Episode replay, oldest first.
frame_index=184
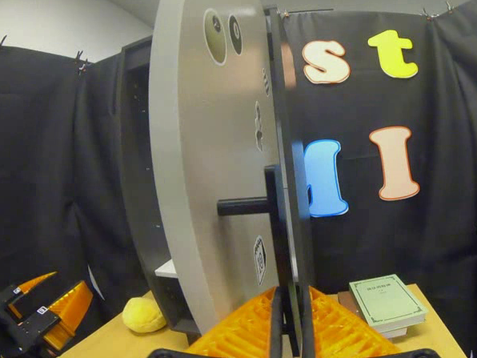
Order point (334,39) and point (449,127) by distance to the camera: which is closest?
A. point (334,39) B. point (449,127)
B. point (449,127)
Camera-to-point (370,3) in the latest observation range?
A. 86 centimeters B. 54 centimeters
A. 86 centimeters
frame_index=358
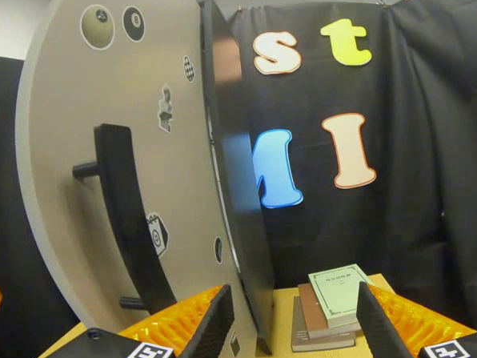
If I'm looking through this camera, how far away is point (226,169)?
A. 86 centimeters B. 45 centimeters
B. 45 centimeters
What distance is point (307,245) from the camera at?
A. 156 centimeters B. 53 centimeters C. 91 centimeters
C. 91 centimeters
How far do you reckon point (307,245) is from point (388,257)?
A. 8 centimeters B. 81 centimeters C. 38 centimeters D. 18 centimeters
C. 38 centimeters
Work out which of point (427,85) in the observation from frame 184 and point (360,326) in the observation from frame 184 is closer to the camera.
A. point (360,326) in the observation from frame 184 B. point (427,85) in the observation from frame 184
A. point (360,326) in the observation from frame 184
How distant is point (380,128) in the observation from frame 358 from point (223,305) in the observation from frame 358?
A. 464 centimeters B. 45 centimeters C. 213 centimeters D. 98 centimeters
D. 98 centimeters
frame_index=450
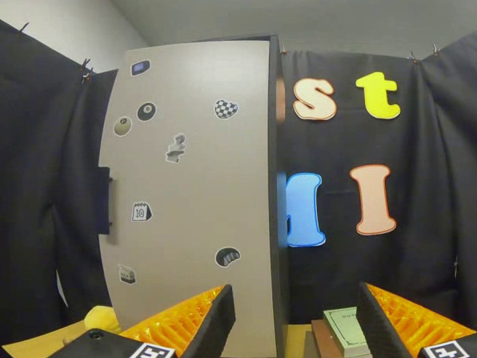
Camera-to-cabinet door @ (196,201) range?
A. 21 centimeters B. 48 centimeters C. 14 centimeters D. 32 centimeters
B. 48 centimeters
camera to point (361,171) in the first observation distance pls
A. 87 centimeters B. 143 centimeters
A. 87 centimeters
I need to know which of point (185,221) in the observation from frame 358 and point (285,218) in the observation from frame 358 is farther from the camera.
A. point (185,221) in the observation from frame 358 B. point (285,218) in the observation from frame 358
B. point (285,218) in the observation from frame 358
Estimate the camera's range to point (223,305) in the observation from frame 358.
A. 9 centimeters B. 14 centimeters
B. 14 centimeters
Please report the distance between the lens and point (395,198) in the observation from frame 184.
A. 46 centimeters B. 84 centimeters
B. 84 centimeters
